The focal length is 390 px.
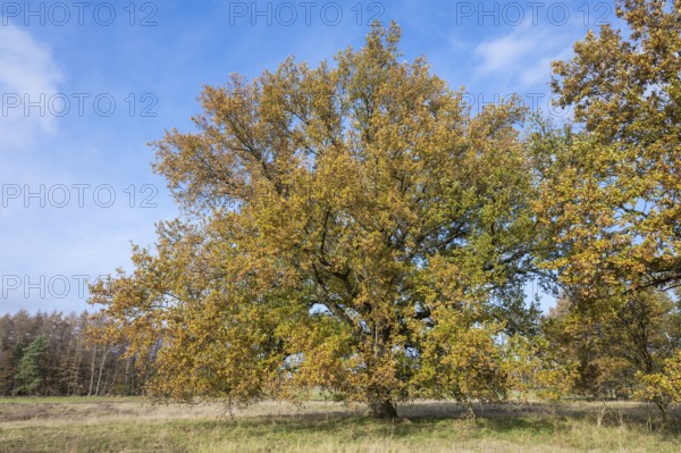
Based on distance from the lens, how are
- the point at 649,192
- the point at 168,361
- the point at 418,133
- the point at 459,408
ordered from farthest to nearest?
the point at 459,408 → the point at 418,133 → the point at 168,361 → the point at 649,192

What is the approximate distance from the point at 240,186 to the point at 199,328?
32.2ft

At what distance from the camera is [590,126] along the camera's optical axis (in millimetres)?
15555

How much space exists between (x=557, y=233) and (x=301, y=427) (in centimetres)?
1488

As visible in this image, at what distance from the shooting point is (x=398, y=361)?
16406 mm

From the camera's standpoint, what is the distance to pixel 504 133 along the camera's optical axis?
22219 mm

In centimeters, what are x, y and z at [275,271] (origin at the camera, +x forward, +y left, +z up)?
(1730, 286, -199)

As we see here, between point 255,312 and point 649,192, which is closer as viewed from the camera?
point 649,192

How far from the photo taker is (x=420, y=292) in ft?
57.5

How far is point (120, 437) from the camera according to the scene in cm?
1688

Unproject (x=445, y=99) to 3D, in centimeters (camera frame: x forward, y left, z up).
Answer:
(2088, -555, 672)

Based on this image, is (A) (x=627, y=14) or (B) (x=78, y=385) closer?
(A) (x=627, y=14)

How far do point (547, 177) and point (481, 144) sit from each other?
10.6 feet

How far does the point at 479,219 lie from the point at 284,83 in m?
13.5

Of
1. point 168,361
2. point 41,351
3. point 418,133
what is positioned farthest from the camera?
point 41,351

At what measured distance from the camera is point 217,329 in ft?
51.1

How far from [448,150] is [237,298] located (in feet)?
38.5

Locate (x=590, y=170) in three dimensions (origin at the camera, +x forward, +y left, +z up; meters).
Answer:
(13.88, -8.79, 1.95)

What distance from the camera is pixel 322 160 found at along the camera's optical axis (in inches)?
666

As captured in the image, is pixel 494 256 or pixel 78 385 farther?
pixel 78 385

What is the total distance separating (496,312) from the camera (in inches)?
690

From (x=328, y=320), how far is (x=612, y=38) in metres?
16.5

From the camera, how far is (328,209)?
17031 mm
